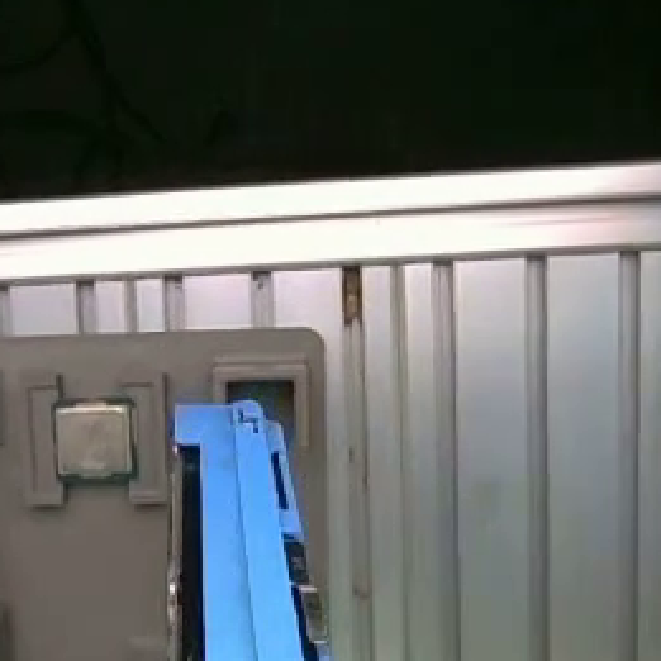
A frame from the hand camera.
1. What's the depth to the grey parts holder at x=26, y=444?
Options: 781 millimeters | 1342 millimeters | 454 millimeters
454 millimeters
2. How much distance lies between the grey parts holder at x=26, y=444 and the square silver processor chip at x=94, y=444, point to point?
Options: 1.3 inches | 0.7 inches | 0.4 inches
1.3 inches
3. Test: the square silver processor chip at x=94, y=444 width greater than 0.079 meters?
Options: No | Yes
No
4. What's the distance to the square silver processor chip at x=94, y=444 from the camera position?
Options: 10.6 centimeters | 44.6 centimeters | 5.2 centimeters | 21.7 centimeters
44.6 centimeters
